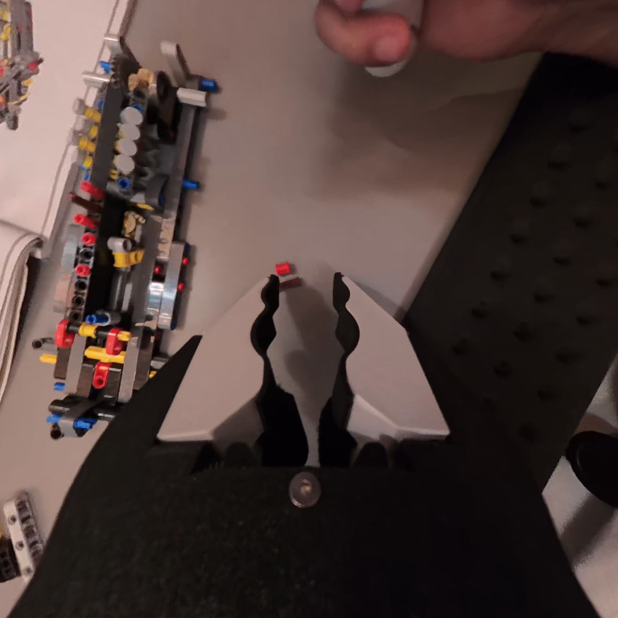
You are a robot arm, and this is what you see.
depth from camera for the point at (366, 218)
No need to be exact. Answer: approx. 16 cm
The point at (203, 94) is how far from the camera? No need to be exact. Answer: approx. 15 cm
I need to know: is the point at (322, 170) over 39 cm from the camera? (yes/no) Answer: no
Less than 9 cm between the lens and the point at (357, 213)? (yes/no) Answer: no
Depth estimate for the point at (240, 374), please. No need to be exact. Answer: approx. 8 cm
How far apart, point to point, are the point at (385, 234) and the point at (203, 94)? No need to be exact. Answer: approx. 13 cm
